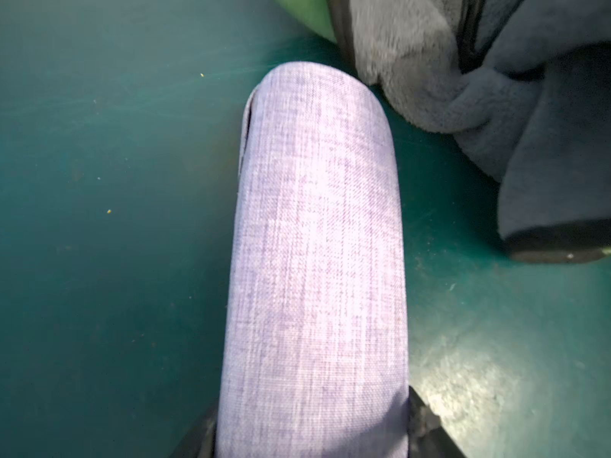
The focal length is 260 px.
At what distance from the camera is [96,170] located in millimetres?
124

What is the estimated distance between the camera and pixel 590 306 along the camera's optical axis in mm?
115

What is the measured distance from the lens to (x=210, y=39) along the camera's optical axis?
5.79 inches

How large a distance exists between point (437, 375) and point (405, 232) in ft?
0.191

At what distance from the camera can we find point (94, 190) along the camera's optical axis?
4.80 inches

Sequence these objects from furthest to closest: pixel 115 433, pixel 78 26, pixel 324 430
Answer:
pixel 78 26 > pixel 115 433 > pixel 324 430

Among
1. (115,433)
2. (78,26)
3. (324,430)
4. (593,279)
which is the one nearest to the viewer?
(324,430)

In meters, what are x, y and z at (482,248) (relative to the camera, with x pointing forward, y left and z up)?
(0.120, -0.085, -0.009)

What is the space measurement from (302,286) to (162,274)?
70 mm

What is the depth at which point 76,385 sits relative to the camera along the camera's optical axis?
10.0cm

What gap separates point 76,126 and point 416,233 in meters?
0.173

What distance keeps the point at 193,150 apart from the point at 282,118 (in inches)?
2.23

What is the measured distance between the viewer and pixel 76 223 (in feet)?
0.386

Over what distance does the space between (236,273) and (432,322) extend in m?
0.086

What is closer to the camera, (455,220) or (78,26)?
(455,220)

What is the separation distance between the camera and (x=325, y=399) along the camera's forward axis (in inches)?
2.71

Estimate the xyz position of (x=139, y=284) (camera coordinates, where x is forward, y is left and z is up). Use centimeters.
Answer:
(11.1, 7.0, -2.2)

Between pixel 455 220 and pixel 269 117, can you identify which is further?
pixel 455 220

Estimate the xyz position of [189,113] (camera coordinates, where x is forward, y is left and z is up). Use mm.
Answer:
(134, 59, 55)

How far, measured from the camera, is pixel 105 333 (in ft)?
0.346

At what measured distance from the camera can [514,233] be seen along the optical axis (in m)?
0.105

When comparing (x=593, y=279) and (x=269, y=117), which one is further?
(x=593, y=279)
